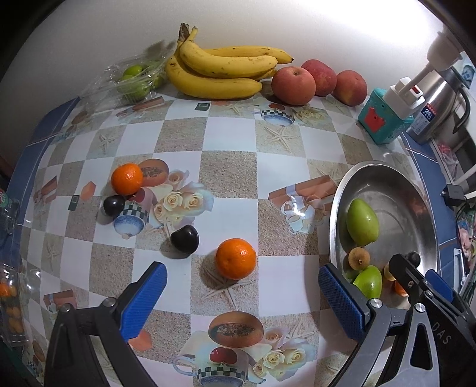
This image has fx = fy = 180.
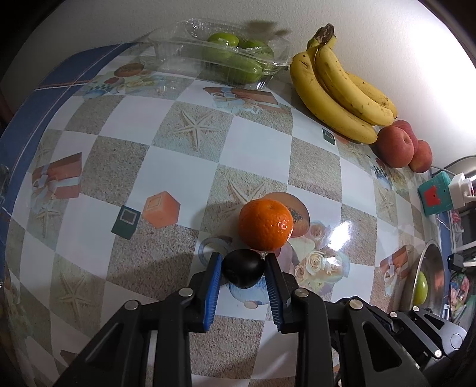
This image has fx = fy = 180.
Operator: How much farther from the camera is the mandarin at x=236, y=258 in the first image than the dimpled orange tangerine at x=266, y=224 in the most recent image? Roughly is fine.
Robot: 1 in
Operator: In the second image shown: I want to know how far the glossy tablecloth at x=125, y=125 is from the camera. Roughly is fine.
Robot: about 6 in
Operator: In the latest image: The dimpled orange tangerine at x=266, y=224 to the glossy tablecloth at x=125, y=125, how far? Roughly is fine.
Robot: about 7 in
